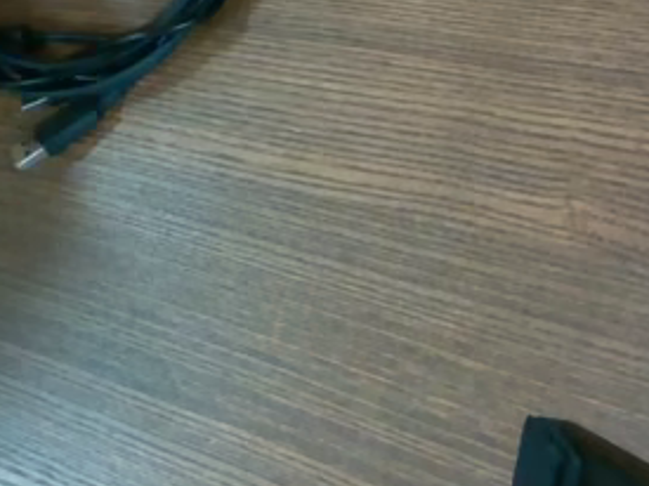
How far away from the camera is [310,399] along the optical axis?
26.0 cm

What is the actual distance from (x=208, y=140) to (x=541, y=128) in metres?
0.108

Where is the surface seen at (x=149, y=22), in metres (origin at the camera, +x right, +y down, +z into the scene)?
(-0.064, -0.081, 0.270)

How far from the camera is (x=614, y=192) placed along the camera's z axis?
0.245 metres

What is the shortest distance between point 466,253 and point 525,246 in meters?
0.017

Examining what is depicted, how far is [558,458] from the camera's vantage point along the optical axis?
0.325 feet

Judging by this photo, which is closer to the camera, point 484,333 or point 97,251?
point 484,333

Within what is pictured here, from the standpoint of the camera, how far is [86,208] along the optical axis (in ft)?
0.914

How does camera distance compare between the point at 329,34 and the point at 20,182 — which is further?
the point at 20,182

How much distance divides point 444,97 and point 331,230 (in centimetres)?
5.6

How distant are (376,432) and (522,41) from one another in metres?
0.131

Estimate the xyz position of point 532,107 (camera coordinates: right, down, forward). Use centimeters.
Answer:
(6.2, -4.2, 25.0)

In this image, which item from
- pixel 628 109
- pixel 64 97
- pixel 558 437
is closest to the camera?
pixel 558 437

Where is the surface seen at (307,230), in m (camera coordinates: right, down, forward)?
(-0.007, -0.005, 0.262)

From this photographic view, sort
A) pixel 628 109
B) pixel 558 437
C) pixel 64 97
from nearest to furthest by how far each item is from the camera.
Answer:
pixel 558 437, pixel 628 109, pixel 64 97

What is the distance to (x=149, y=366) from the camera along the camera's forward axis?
271mm

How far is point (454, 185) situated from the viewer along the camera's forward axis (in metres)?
0.254

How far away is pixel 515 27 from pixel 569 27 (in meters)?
0.015

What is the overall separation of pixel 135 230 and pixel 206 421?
0.072 metres

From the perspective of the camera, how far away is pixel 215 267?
0.879ft

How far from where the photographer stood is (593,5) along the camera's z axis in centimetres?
24.8

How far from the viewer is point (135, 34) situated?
0.894 feet

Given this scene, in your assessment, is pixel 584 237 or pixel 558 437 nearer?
pixel 558 437
